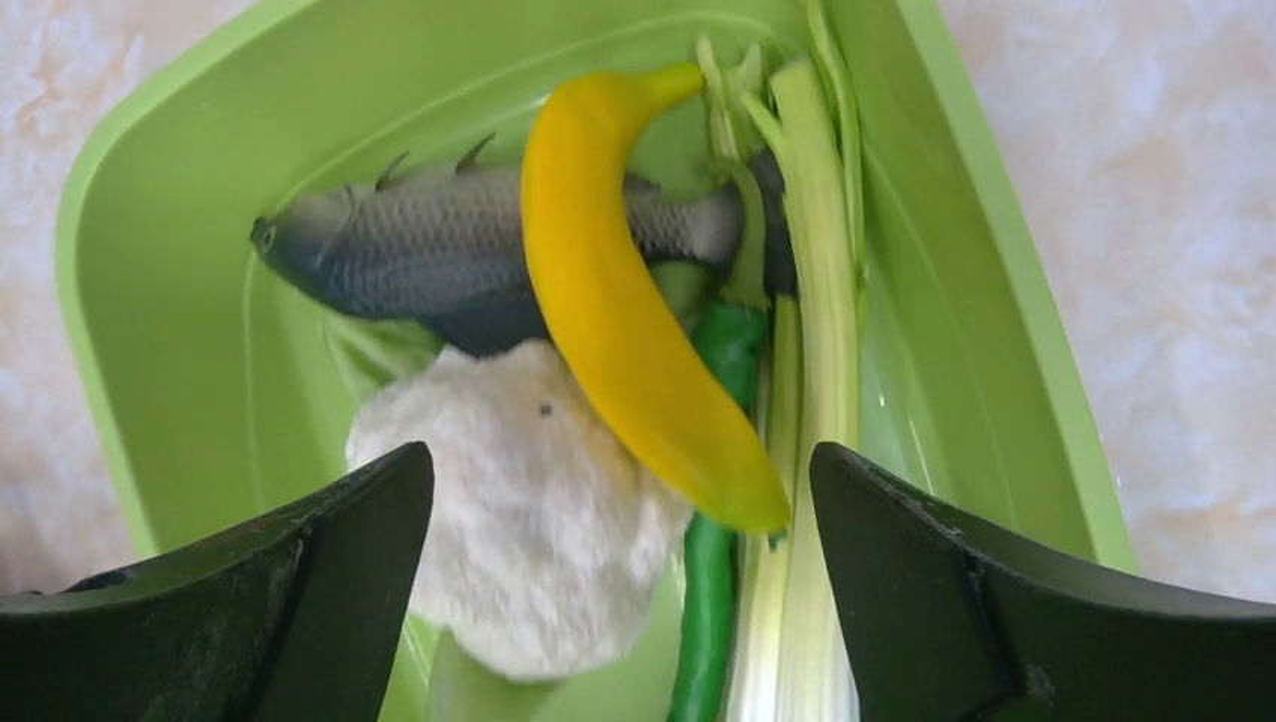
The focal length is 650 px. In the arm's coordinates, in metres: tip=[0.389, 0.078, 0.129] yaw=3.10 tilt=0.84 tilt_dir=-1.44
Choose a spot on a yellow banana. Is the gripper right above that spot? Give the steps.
Yellow banana: pixel (662, 402)
Where the gripper would land: (645, 434)
Error right in the picture ≈ 0.005 m
Error up in the picture ≈ 0.009 m
Picture right, in the arm's axes = (cos(yaw), sin(yaw)) = (cos(3.10), sin(3.10)) = (-0.999, 0.042)
Picture up, in the arm's axes = (-sin(yaw), cos(yaw)) = (-0.042, -0.999)
Move = error right × picture right + error up × picture up = 0.005 × (-0.999, 0.042) + 0.009 × (-0.042, -0.999) = (-0.005, -0.009) m
Goal = tip + move = (0.389, 0.078) + (-0.005, -0.009) = (0.384, 0.069) m
Distance to move = √((-0.005)² + (-0.009)²) = 0.010 m
Lined up (within 0.02 m)? 0.010 < 0.02, so yes
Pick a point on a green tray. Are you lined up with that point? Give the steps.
Green tray: pixel (330, 83)
Where the gripper would land: (645, 434)
Error right in the picture ≈ -0.114 m
Error up in the picture ≈ 0.112 m
Picture right, in the arm's axes = (cos(yaw), sin(yaw)) = (cos(3.10), sin(3.10)) = (-0.999, 0.042)
Picture up, in the arm's axes = (-sin(yaw), cos(yaw)) = (-0.042, -0.999)
Move = error right × picture right + error up × picture up = -0.114 × (-0.999, 0.042) + 0.112 × (-0.042, -0.999) = (0.109, -0.117) m
Goal = tip + move = (0.389, 0.078) + (0.109, -0.117) = (0.498, -0.039) m
Distance to move = √(0.109² + (-0.117)²) = 0.160 m
Lined up (within 0.02 m)? 0.160 ≥ 0.02, so no
